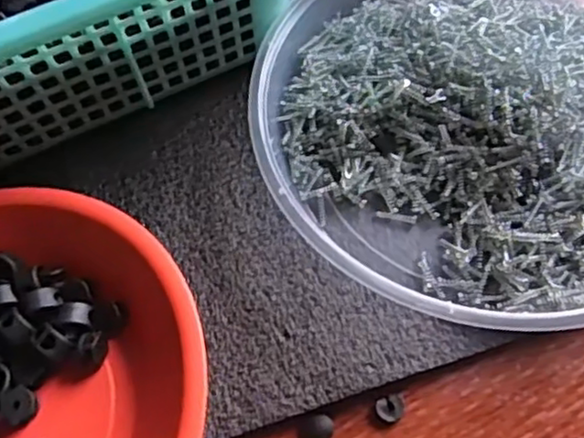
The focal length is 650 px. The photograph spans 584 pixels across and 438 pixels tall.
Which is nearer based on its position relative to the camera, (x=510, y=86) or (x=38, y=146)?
(x=510, y=86)

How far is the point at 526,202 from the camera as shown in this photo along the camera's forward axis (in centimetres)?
29.6

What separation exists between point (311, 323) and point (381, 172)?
8.1 centimetres

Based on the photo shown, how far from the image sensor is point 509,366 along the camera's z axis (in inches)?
11.19

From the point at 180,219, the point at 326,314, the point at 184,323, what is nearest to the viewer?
the point at 184,323

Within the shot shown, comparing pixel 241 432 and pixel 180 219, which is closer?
pixel 241 432

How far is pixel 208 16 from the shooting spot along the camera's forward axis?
1.024 feet

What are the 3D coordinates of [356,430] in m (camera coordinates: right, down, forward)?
(0.027, 0.088, 0.277)

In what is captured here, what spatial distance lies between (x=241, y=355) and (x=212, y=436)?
34mm

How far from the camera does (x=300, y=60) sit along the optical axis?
1.136ft

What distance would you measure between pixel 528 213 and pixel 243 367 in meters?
0.145

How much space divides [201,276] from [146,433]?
0.237 feet

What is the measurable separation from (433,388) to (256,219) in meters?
0.115

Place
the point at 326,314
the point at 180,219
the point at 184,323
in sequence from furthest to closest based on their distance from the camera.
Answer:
1. the point at 180,219
2. the point at 326,314
3. the point at 184,323

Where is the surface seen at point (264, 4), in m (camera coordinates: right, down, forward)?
(-0.014, -0.109, 0.326)

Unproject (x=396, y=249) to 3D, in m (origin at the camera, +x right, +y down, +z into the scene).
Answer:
(0.050, 0.014, 0.307)

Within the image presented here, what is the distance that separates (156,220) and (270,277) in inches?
2.54

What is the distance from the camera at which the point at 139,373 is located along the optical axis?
0.281 meters

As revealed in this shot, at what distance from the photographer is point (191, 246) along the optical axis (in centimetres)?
31.7

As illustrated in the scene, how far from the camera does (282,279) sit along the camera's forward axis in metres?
0.306

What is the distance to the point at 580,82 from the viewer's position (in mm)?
308

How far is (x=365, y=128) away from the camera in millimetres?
321

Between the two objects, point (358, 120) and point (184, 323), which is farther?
point (358, 120)
